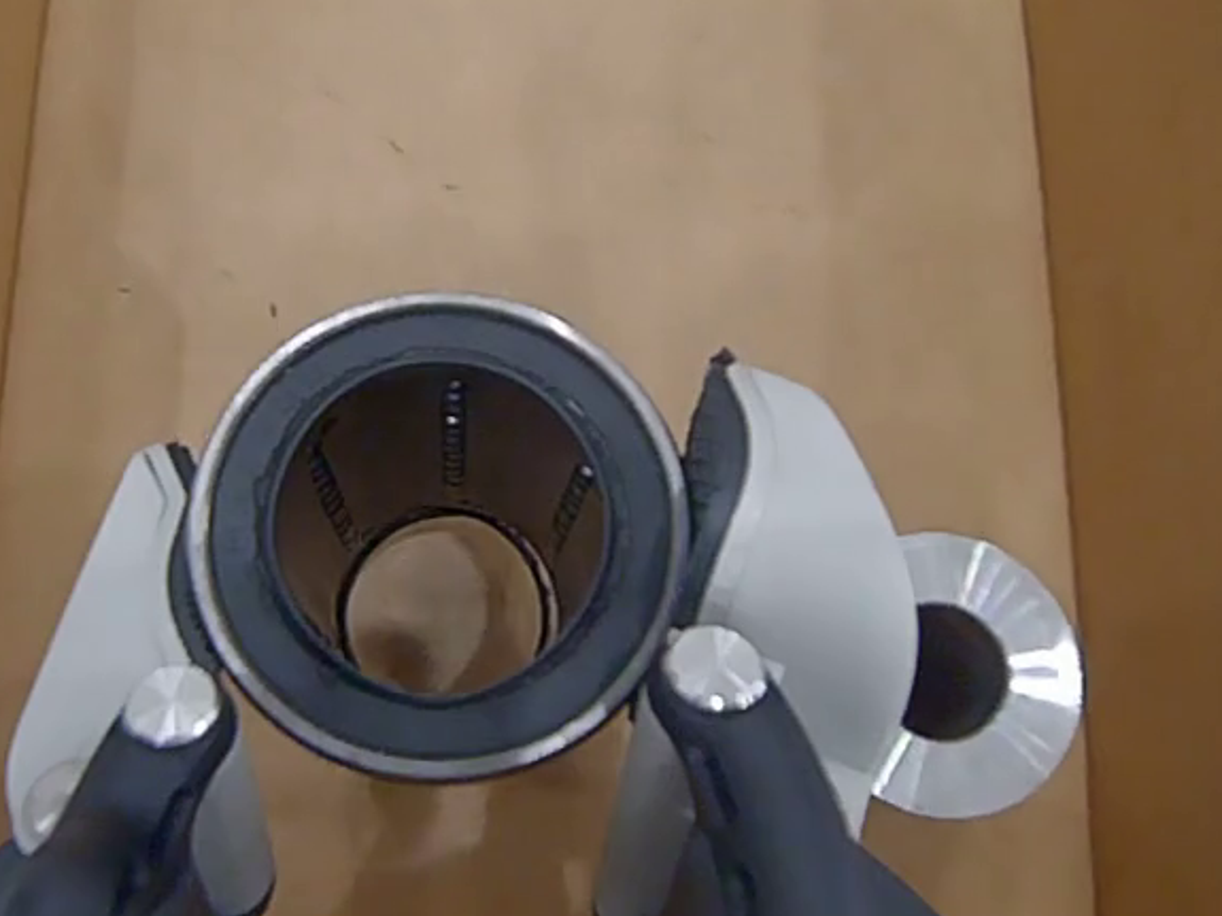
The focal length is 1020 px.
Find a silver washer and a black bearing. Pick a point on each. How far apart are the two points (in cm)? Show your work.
Silver washer: pixel (1023, 670), depth ≈ 13.4 cm
Black bearing: pixel (256, 555), depth ≈ 10.4 cm
Difference in the image plane ≈ 9.8 cm
Depth difference = 13.4 - 10.4 = 3.0 cm
Straight-line distance = √(difference in the image plane² + depth difference²) = √(9.8² + 3.0²) = 10.2 cm
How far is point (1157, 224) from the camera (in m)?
0.171
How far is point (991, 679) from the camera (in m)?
0.136
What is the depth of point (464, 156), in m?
0.202
